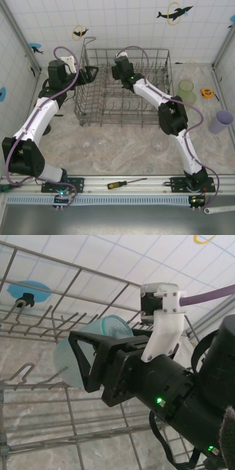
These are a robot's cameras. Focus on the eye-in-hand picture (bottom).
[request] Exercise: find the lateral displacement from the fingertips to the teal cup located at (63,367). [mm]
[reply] left by 58 millimetres
